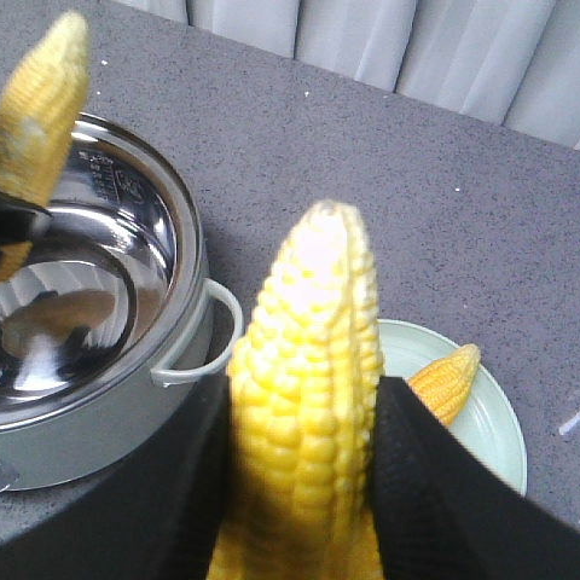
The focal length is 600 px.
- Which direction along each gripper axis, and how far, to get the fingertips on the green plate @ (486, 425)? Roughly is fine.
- Move 14 centimetres right, 20 centimetres down and 27 centimetres forward.
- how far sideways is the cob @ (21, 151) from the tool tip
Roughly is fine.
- Looks like 15 centimetres left.
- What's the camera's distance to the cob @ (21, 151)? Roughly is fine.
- I'd say 33 centimetres.
